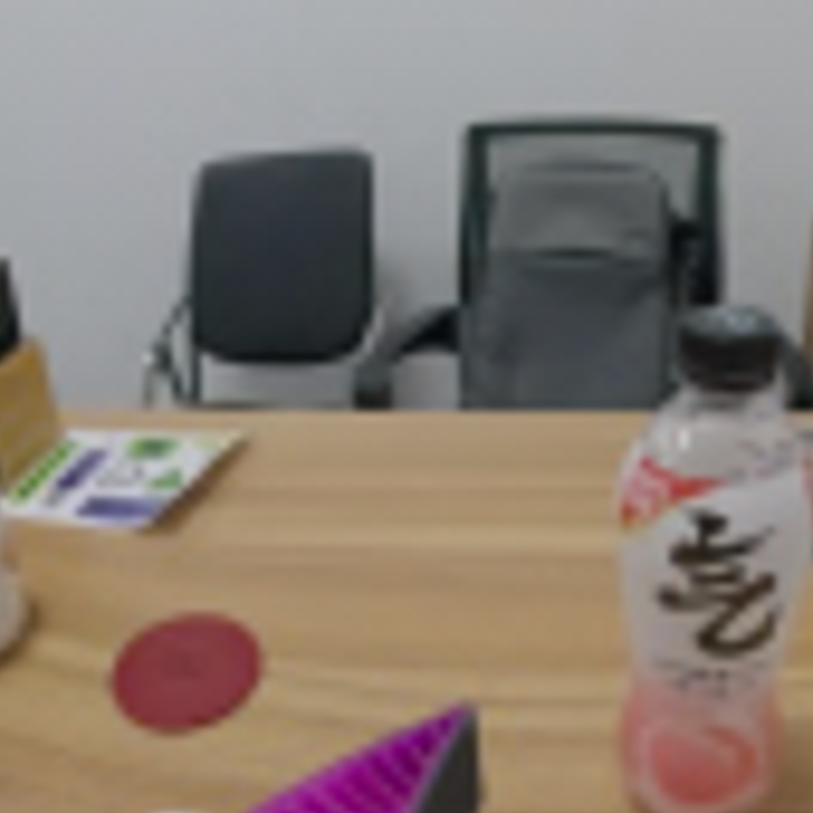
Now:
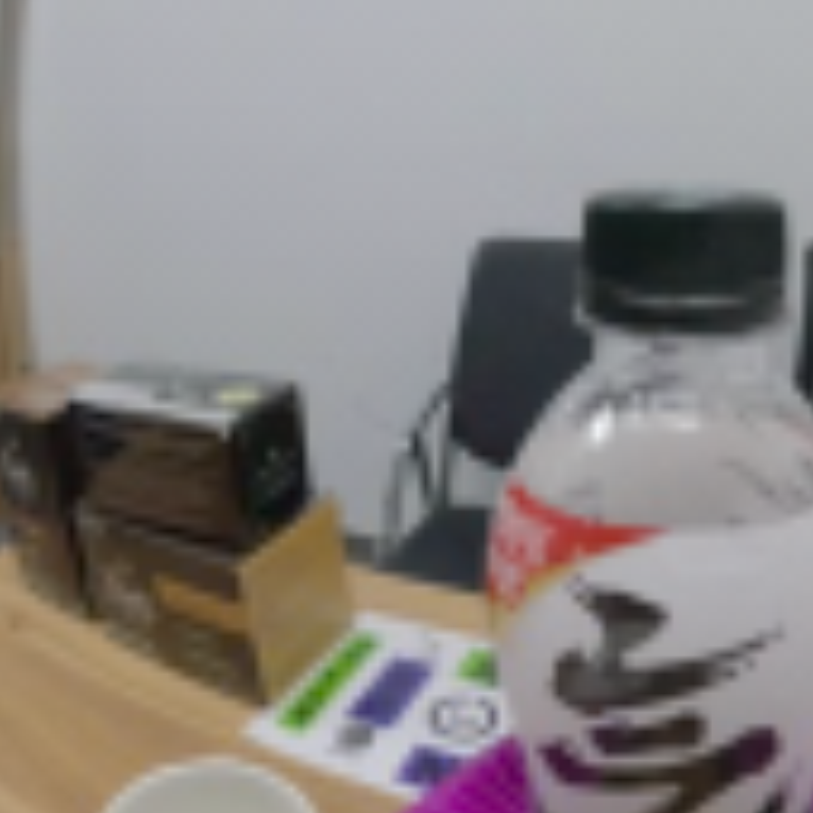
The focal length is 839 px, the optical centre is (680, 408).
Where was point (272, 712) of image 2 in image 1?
[8, 494]
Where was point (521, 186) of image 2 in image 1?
[237, 112]
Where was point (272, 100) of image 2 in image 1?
[28, 71]
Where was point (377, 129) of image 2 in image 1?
[115, 81]
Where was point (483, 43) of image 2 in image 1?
out of view
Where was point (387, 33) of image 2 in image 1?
out of view
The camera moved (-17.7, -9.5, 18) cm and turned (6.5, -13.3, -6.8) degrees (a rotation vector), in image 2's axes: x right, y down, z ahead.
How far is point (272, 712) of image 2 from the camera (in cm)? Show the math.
Match in image 1: (8, 494)
Lens distortion: too large to triangulate
Depth ≈ 40.2 cm
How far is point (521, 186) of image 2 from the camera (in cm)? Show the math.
Match in image 1: (237, 112)
Lens distortion: too large to triangulate
Depth ≈ 155.0 cm
